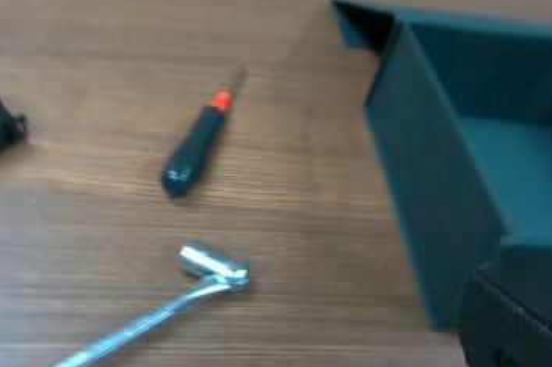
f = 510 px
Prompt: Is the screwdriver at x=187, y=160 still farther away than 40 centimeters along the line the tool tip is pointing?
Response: no

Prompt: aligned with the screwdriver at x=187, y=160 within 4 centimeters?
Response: no

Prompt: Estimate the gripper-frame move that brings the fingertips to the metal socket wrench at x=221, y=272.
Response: left by 0.1 centimeters, down by 11.0 centimeters and forward by 12.2 centimeters

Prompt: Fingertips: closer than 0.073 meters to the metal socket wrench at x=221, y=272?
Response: no

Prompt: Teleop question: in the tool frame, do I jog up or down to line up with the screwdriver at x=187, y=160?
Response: down

